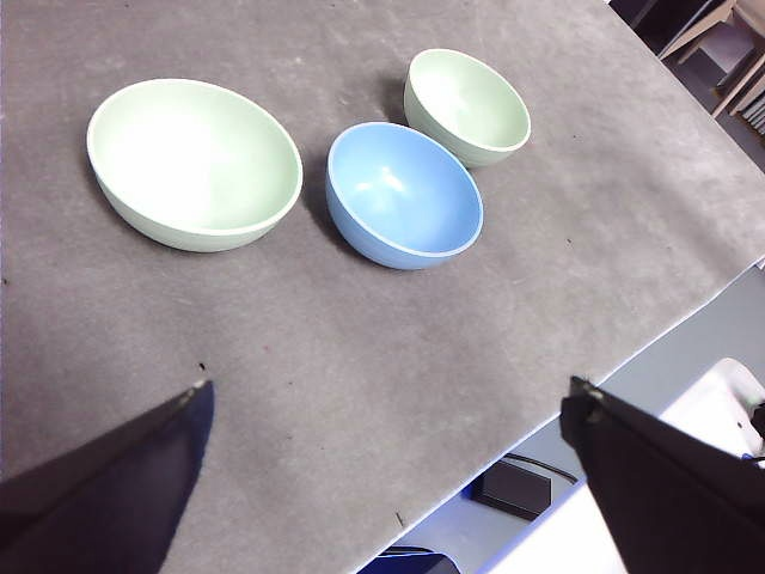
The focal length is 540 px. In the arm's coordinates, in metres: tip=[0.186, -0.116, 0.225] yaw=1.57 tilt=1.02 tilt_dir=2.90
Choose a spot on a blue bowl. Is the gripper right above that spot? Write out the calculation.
Blue bowl: pixel (405, 195)
Spot straight below the gripper: (243, 554)
Gap right in the picture ≈ 0.097 m
Gap up in the picture ≈ 0.299 m
Picture right, in the arm's axes = (cos(yaw), sin(yaw)) = (cos(1.57), sin(1.57)) = (0.001, 1.000)
Picture up, in the arm's axes = (-sin(yaw), cos(yaw)) = (-1.000, 0.001)
Move = gap right × picture right + gap up × picture up = 0.097 × (0.001, 1.000) + 0.299 × (-1.000, 0.001) = (-0.299, 0.097) m
Goal = tip + move = (0.186, -0.116) + (-0.299, 0.097) = (-0.113, -0.019) m
Length of the move = √((-0.299)² + 0.097²) = 0.314 m
Lined up (within 0.02 m)? 0.314 ≥ 0.02, so no
